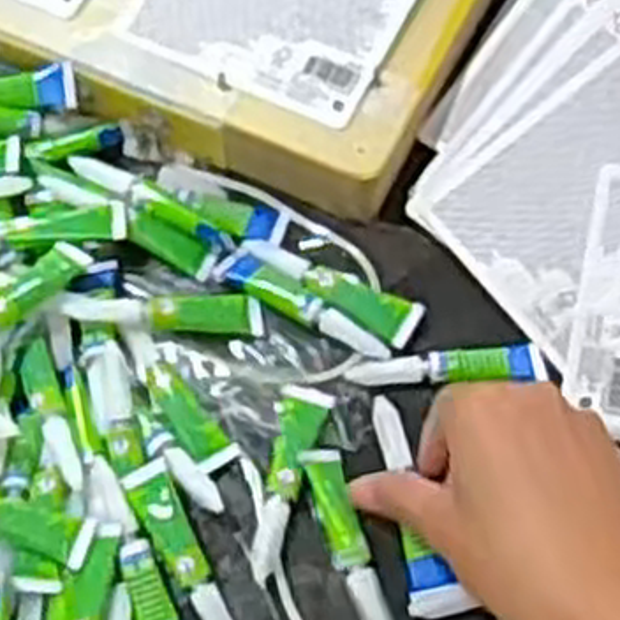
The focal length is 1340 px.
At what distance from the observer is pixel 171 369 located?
0.55 m

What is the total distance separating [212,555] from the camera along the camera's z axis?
1.724 ft

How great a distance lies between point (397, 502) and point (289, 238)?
14.0cm

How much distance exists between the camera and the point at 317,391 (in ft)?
1.83

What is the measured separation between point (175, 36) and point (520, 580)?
292 millimetres

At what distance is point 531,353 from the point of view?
56.4cm

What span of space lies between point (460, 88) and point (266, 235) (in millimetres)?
117

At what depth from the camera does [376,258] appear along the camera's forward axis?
588mm

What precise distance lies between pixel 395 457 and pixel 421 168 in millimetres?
140

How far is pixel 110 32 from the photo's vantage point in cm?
59.8

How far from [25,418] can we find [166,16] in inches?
7.58

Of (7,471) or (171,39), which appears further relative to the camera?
(171,39)

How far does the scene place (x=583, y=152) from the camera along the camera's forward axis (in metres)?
0.59

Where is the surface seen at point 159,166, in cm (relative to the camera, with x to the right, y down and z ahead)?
(-6.7, -6.4, 59.9)

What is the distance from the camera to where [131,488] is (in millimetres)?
521

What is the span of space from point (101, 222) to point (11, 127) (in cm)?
7.1

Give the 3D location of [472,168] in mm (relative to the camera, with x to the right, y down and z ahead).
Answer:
(72, -63, 594)

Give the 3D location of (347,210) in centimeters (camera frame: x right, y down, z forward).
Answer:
(1.6, -4.3, 58.5)

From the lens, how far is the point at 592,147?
588 millimetres
